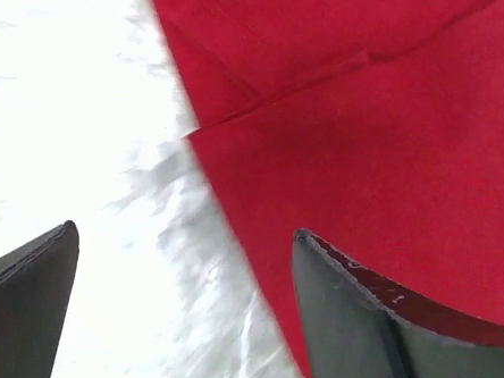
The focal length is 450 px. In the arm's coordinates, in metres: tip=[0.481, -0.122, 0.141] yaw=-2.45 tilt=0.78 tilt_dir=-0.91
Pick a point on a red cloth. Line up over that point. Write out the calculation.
Red cloth: at (370, 57)
Spot straight below the gripper: (186, 195)
Offset right in the image ≈ 0.103 m
Offset up in the image ≈ 0.080 m
Image right, in the arm's axes = (cos(yaw), sin(yaw)) = (cos(-2.45), sin(-2.45)) = (-0.770, -0.638)
Image up, in the arm's axes = (-sin(yaw), cos(yaw)) = (0.638, -0.770)
Move = offset right × image right + offset up × image up = 0.103 × (-0.770, -0.638) + 0.080 × (0.638, -0.770) = (-0.028, -0.127) m
Goal = tip + move = (0.481, -0.122) + (-0.028, -0.127) = (0.453, -0.249) m
Distance to move = √((-0.028)² + (-0.127)²) = 0.130 m
Lined up already (within 0.02 m)? 0.130 ≥ 0.02, so no
